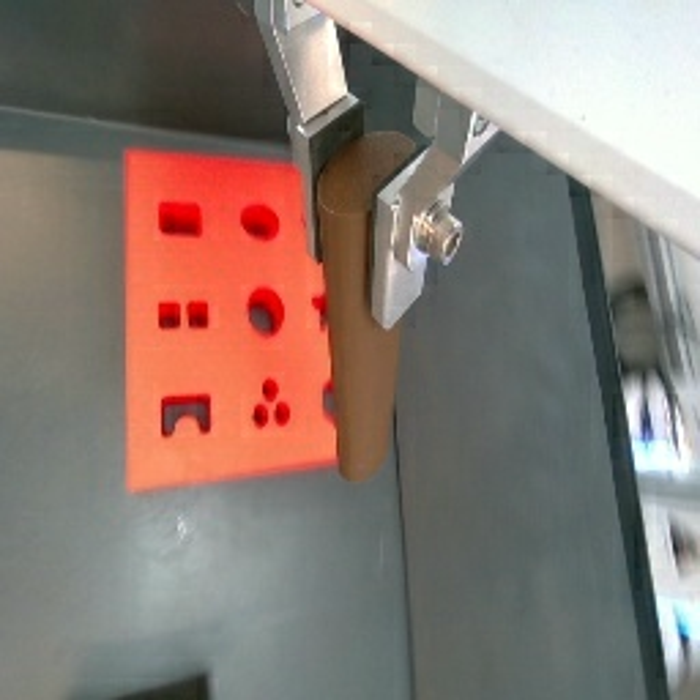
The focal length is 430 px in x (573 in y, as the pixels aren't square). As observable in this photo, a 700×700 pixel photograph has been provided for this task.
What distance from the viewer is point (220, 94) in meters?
0.436

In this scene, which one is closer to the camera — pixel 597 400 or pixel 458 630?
pixel 597 400

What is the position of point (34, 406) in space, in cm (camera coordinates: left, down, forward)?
(27.1, 3.7, 37.3)

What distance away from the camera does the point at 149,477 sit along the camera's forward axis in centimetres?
35.2

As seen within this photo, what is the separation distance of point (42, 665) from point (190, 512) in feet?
0.459

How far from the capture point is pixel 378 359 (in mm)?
172

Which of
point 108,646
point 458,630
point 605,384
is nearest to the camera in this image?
point 108,646

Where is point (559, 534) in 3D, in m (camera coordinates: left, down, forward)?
(-0.204, 0.130, 0.398)

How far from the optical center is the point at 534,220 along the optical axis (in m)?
0.438

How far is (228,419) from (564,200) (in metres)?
0.365

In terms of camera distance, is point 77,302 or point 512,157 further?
point 512,157

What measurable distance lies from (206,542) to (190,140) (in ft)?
1.035

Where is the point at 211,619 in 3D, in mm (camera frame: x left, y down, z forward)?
(122, 189, 397)

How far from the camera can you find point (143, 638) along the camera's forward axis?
0.375 m

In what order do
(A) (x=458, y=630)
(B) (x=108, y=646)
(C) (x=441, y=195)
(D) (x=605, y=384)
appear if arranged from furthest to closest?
(A) (x=458, y=630) → (D) (x=605, y=384) → (B) (x=108, y=646) → (C) (x=441, y=195)

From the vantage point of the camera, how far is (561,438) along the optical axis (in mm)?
406

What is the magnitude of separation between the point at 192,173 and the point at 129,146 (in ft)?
0.290

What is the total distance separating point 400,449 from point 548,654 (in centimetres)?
20.0

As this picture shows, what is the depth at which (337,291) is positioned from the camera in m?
0.148

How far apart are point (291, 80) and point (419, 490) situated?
1.307ft

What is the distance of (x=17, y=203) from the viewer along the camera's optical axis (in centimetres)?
39.2

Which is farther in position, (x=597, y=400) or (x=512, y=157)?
(x=512, y=157)

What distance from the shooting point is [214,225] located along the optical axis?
1.328 feet
